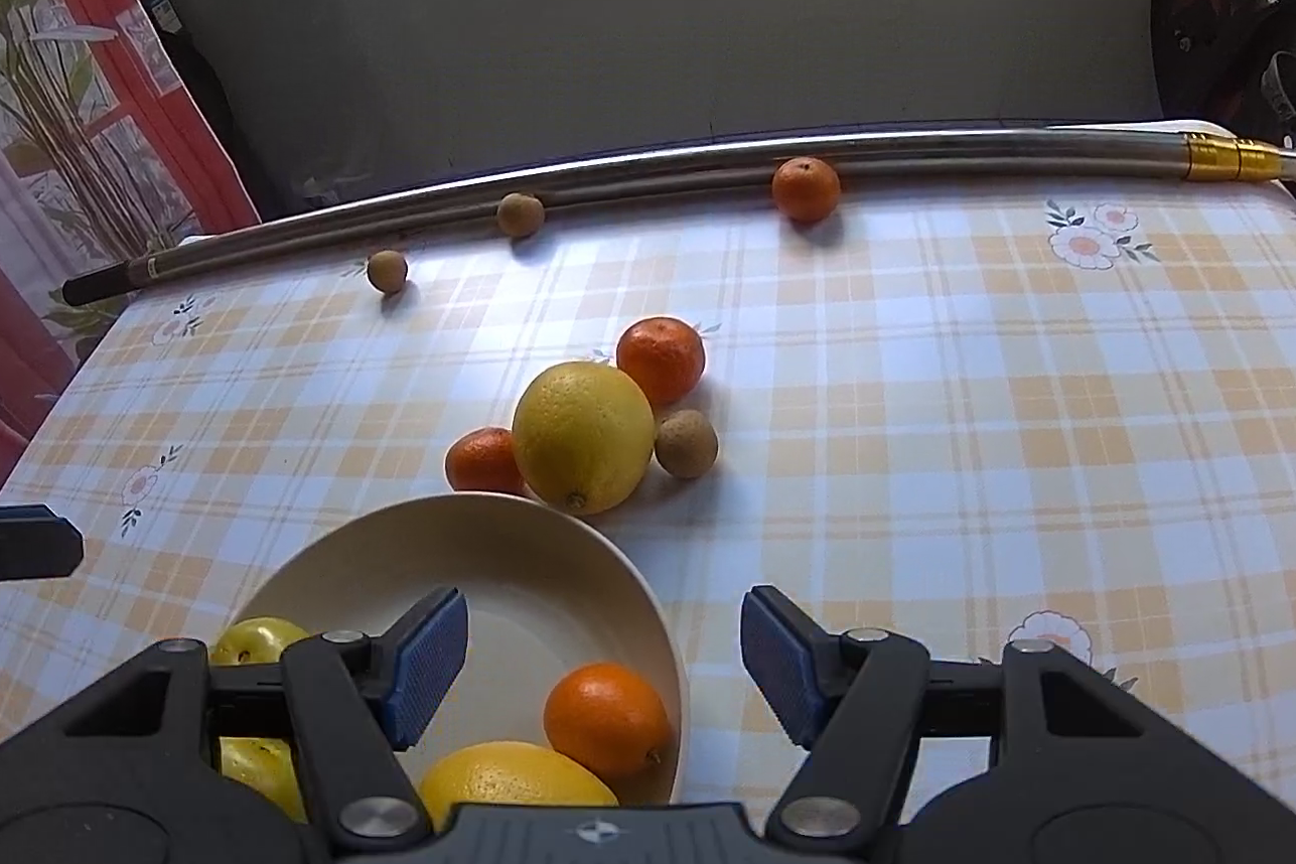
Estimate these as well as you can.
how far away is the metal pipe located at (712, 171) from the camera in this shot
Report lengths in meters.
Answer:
About 0.426 m from the camera.
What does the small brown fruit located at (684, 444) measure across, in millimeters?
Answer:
It measures about 25 mm.
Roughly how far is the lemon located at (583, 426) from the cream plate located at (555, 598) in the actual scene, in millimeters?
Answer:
Around 64 mm.
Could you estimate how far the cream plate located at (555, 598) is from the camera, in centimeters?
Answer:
Looks like 27.1 cm.
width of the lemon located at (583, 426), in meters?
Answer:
Probably around 0.054 m.
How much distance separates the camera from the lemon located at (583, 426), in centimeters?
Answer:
I'd estimate 27.0 cm.
